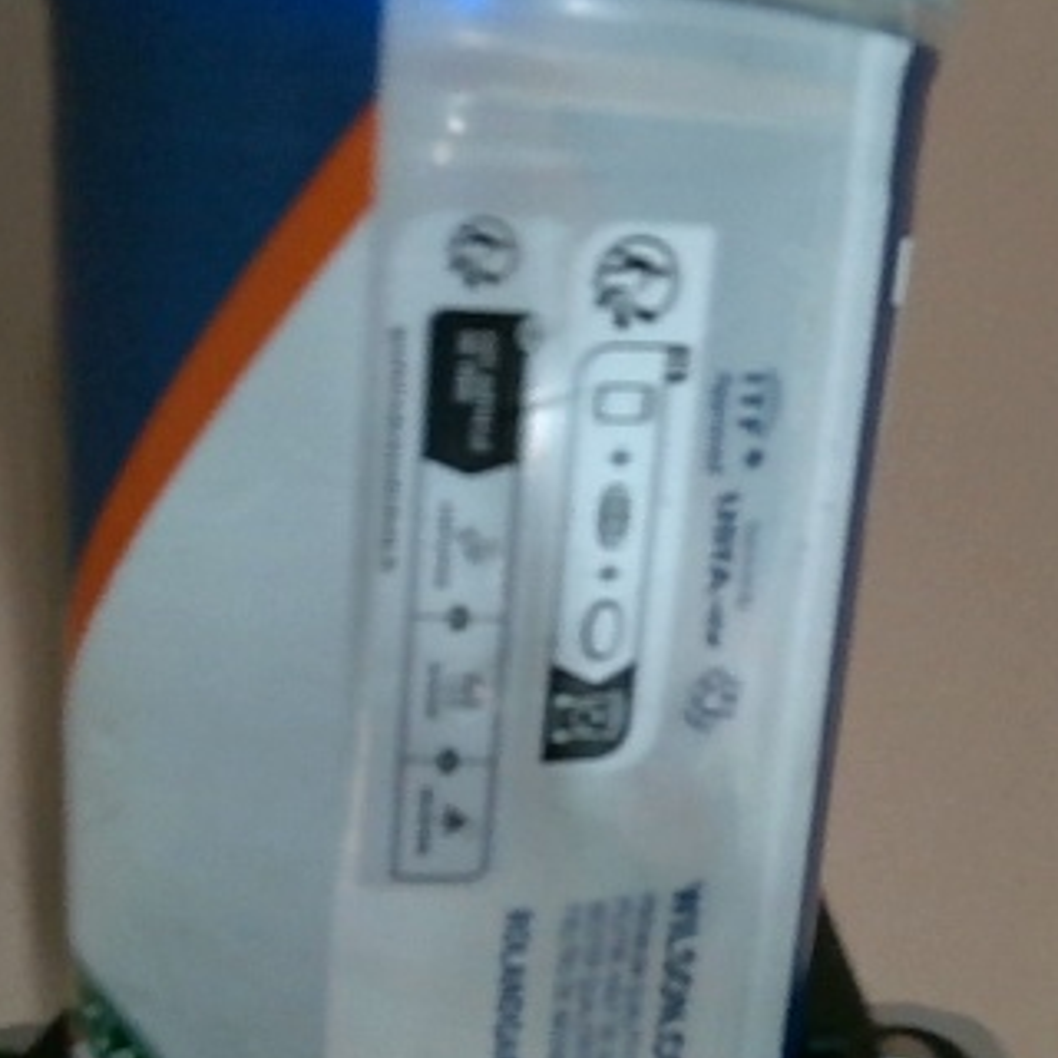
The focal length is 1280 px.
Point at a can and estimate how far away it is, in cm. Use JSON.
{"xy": [487, 180], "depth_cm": 8.8}
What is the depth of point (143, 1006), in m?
0.098
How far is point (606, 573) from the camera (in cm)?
9.6
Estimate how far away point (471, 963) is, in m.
0.098
